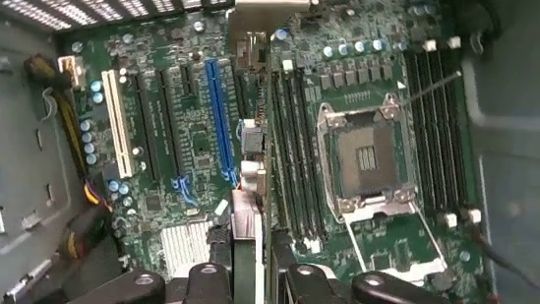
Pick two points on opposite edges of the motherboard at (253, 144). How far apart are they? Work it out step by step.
Physical size: about 31.7 cm
Endpoints: (86, 162), (465, 123)
Apparent size = sqrt((465 - 86)^2 + (162 - 123)^2) = 381 px
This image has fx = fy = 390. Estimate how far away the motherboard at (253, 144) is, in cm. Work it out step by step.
Distance = focal length * physical size / apparent size = 390 * 31.7 / 381 = 32.4 cm
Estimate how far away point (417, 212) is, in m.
0.312
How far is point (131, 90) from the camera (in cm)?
31.6
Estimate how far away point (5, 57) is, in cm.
23.5
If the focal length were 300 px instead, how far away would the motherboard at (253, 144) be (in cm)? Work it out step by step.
Distance = focal length * physical size / apparent size = 300 * 31.7 / 381 = 25.0 cm
